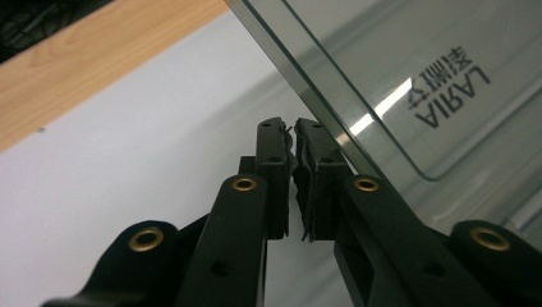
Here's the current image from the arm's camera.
Need depth of point (128, 74) from the camera. 157mm
Is point (271, 284) farther from the camera than point (50, 131)? Yes or no? No
distance camera point (101, 108) 149mm
How far away from the viewer does point (51, 188) sit? 133mm
Give the 3D distance separating point (50, 131) and point (101, 108). 29mm
Range to point (100, 26)? 206mm
Let me know the depth of point (293, 266). 107mm
I'd like to know the distance between point (271, 284) and point (51, 188). 114mm
